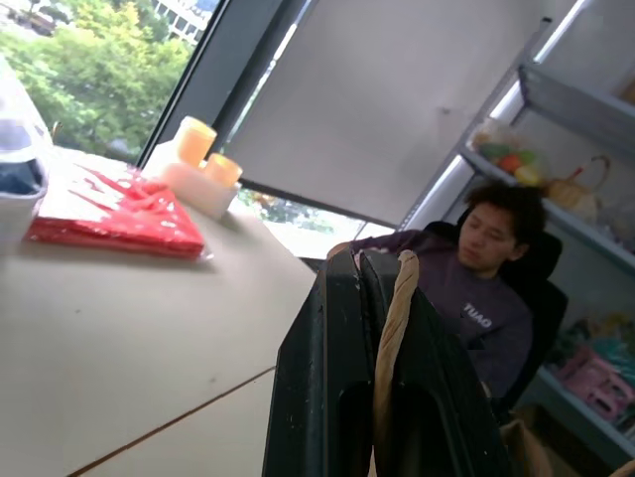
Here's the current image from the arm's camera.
Q: Is the seated person seen at [476, 269] nearer than 300 centimetres to the camera or not?
A: Yes.
Q: is the point at [370, 336] nearer to camera compared to the point at [208, 21]
A: Yes.
Q: What depth would a depth sensor at the camera report for the point at [182, 206]? Roughly is fine. Say it as you would aloud.
A: Sixty-four centimetres.
Q: Where along the depth axis is the point at [91, 322], counting from the camera? Roughly is fine. Say it as you would aloud.
A: Thirty-three centimetres.
